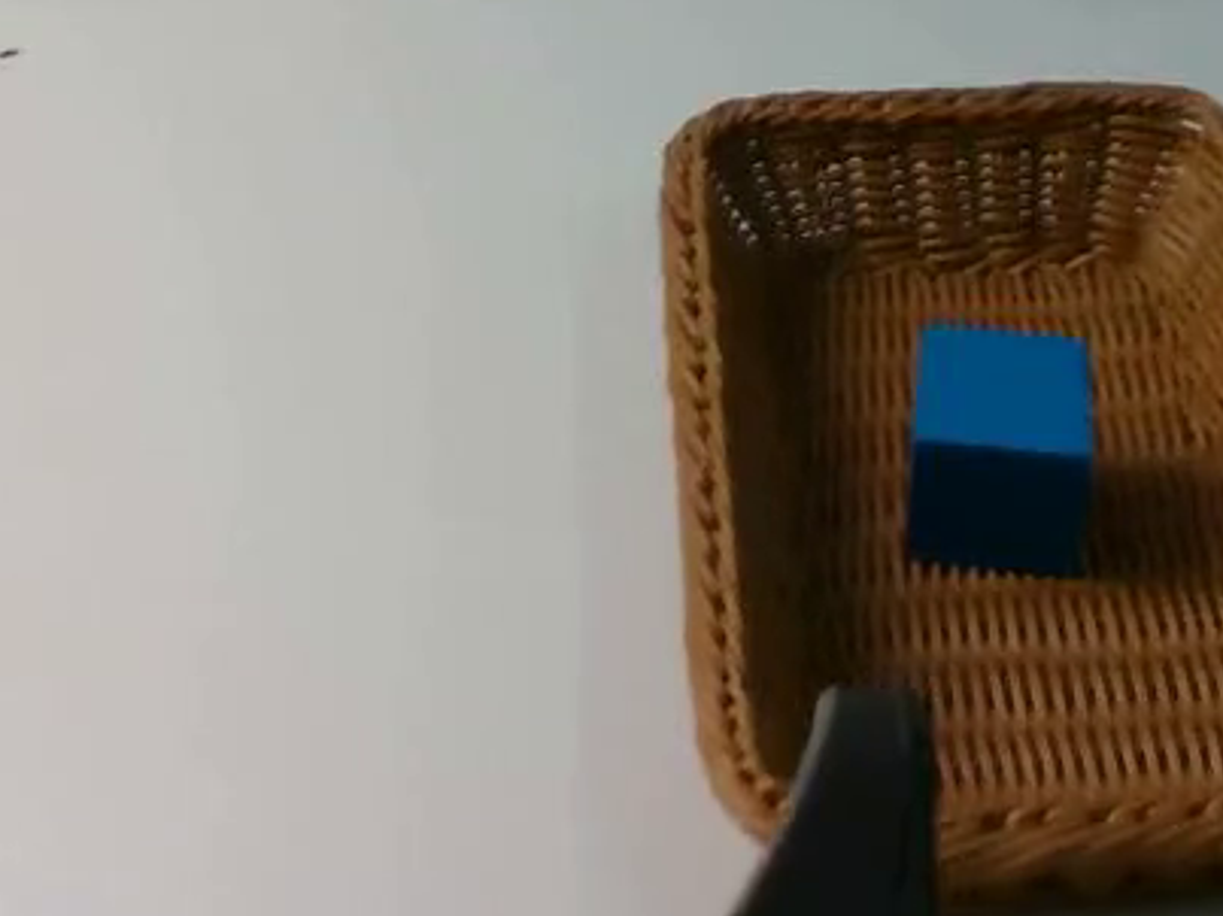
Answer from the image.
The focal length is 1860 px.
(1) Someone sees this photo directly on a screen. Which half, left or right, should they look at to find the blue cube at (1002, 444)?
Solution: Right
(2) If you cut the photo in half but wanted to keep the blue cube at (1002, 444), which half would you throw away, left or right?
Solution: Left
